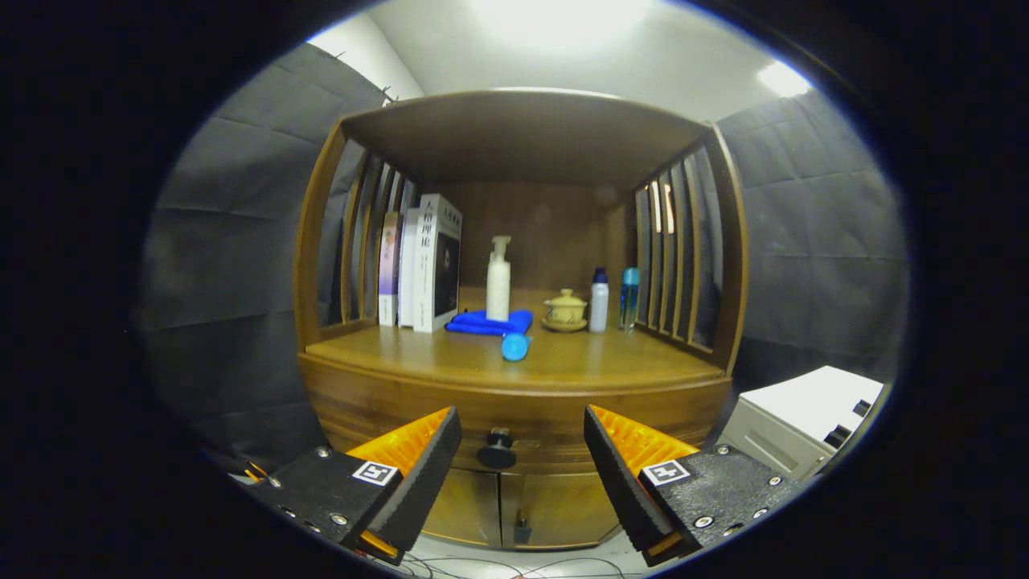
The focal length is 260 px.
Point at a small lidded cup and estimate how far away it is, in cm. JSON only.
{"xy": [566, 309], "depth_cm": 47.5}
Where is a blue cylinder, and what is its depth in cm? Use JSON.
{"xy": [516, 346], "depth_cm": 30.6}
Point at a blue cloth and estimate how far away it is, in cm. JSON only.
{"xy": [483, 322], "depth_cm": 45.0}
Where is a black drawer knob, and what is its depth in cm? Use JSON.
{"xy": [497, 450], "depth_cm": 19.2}
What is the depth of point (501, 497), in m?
0.244
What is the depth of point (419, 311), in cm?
42.5
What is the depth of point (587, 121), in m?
0.285
